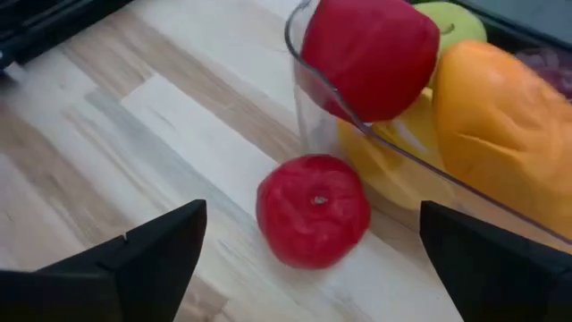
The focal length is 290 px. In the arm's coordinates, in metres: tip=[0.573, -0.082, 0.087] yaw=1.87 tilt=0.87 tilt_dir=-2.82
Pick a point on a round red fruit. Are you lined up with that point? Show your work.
Round red fruit: at (313, 210)
Where the gripper would land, going straight down: (309, 241)
Gap right in the image ≈ 0.003 m
Gap up in the image ≈ 0.015 m
Image right, in the arm's axes = (cos(yaw), sin(yaw)) = (cos(1.87), sin(1.87)) = (-0.295, 0.956)
Image up, in the arm's axes = (-sin(yaw), cos(yaw)) = (-0.956, -0.295)
Move = gap right × image right + gap up × image up = 0.003 × (-0.295, 0.956) + 0.015 × (-0.956, -0.295) = (-0.015, -0.002) m
Target = tip + move = (0.573, -0.082) + (-0.015, -0.002) = (0.558, -0.084) m
Length of the move = √((-0.015)² + (-0.002)²) = 0.015 m
Lined up (within 0.02 m)? 0.015 < 0.02, so yes
